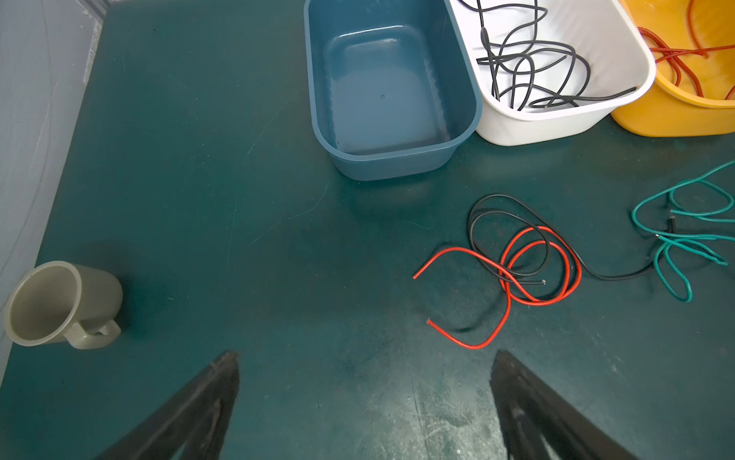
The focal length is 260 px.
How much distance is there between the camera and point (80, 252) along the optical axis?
0.296 meters

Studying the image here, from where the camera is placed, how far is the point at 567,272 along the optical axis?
0.829 feet

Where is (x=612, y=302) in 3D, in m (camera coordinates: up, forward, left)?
(-0.072, 0.243, -0.237)

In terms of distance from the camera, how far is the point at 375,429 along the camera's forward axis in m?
0.225

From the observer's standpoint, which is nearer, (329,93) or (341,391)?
(341,391)

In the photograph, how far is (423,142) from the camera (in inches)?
12.01

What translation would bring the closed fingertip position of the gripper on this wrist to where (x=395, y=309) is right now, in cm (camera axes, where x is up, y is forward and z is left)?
(-3.0, 16.1, -3.3)

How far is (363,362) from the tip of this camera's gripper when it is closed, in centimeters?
16.5

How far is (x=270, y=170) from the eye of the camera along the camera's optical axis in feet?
1.024

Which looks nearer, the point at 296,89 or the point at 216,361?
the point at 216,361

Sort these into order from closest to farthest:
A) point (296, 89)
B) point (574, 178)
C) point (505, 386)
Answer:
point (505, 386), point (574, 178), point (296, 89)

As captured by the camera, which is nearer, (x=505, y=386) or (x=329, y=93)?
(x=505, y=386)

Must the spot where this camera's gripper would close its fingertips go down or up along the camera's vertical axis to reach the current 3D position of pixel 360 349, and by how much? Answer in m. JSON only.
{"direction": "down", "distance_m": 0.063}

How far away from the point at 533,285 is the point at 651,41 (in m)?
0.349

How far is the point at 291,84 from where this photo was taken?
0.351 metres

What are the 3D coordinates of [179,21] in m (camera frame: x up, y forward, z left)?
(0.299, 0.410, 0.293)

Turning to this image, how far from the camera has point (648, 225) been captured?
263 mm

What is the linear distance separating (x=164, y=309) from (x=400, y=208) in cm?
27.0

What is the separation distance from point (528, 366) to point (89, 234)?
0.490 metres

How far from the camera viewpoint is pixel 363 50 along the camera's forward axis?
35.5 cm

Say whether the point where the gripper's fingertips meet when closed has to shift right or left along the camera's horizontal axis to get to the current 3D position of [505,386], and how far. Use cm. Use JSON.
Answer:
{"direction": "right", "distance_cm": 4.8}

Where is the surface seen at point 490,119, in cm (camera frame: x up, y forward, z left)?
(9.9, 26.5, -13.2)

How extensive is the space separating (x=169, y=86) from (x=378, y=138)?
1.024 feet

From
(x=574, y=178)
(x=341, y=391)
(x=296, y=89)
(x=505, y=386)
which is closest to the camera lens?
(x=505, y=386)

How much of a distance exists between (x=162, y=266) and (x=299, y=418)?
209mm

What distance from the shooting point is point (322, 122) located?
0.269 m

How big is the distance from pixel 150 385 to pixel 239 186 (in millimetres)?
205
